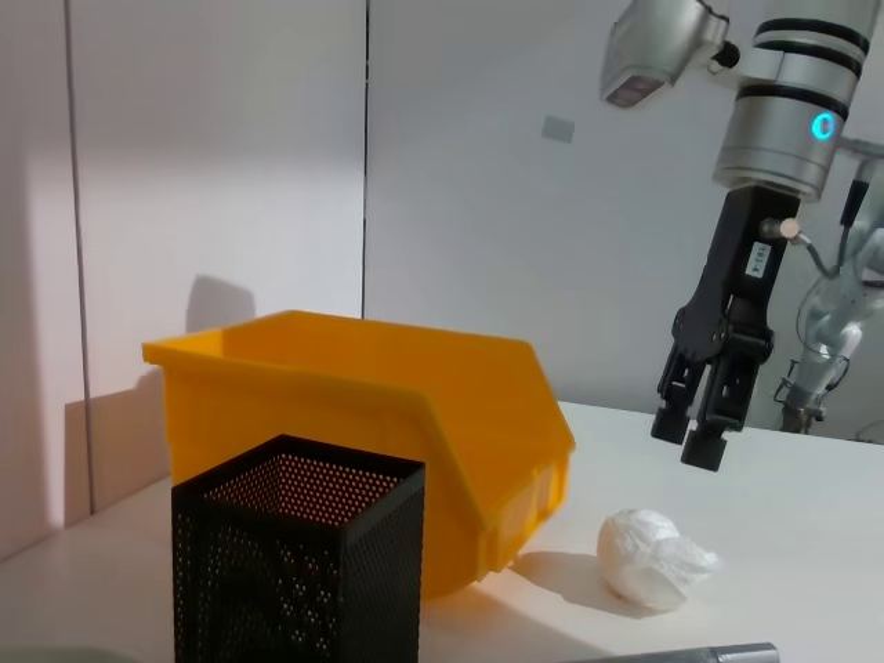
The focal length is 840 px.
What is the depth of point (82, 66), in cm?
49.3
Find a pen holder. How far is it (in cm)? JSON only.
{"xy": [299, 535], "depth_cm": 28.6}
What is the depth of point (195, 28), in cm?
58.8
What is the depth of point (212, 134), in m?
0.618
